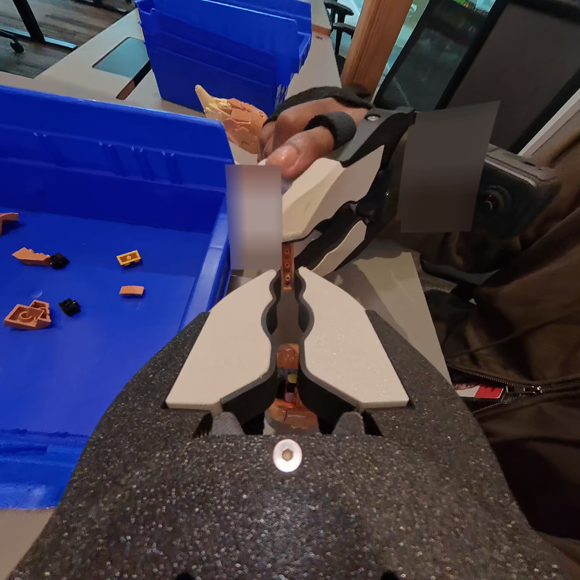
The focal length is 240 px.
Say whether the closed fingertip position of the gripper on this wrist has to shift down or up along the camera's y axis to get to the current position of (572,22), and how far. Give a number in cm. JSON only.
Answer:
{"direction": "up", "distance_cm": 50.7}

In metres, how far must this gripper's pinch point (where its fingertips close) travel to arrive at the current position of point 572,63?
0.827

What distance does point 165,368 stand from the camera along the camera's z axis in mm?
73

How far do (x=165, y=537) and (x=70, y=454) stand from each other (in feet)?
0.343

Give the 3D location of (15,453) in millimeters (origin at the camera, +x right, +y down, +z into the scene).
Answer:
(-115, 68, 102)

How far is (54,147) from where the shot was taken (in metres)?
0.191

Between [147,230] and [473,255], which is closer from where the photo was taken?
[147,230]

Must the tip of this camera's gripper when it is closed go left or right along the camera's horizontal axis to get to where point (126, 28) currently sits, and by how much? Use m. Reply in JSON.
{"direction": "left", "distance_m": 0.513}

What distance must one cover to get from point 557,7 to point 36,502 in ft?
3.053

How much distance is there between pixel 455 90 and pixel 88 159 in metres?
0.806

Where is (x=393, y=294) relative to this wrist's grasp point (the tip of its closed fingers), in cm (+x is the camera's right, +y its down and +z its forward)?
(14.1, 1.5, 18.6)

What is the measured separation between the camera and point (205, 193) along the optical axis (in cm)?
21.9

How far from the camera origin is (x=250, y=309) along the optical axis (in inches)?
3.77

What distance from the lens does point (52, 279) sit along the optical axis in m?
0.203

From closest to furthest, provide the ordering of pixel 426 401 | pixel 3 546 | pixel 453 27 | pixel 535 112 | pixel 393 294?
pixel 426 401
pixel 3 546
pixel 393 294
pixel 535 112
pixel 453 27

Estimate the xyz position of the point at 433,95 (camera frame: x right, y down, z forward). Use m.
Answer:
(0.675, -0.916, 1.146)

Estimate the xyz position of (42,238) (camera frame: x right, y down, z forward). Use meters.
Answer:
(-0.226, -0.047, 0.222)

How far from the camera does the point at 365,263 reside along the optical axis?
350 mm

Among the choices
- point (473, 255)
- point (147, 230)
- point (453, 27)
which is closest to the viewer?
point (147, 230)

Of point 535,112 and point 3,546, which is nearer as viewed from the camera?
point 3,546

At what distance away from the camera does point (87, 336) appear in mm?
183

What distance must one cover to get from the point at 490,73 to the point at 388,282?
62.6cm

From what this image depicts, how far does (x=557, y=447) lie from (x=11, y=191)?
579 millimetres

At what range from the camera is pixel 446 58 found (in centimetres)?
109.7

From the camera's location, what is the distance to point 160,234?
0.245m

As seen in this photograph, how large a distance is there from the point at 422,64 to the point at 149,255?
62.80 inches

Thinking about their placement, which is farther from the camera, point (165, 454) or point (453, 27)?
point (453, 27)
